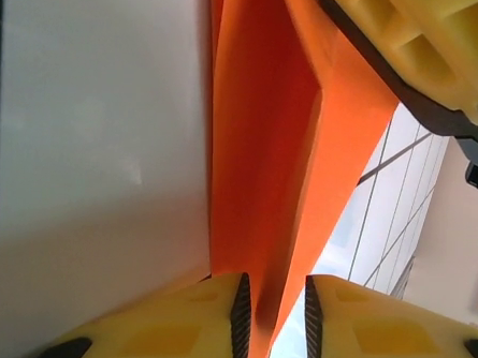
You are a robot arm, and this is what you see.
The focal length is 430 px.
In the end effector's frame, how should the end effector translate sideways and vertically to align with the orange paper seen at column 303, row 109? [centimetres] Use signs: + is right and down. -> 0.6, -3.3
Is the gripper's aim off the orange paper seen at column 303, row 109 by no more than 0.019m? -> no
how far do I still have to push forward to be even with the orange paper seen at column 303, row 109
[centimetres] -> 2.7
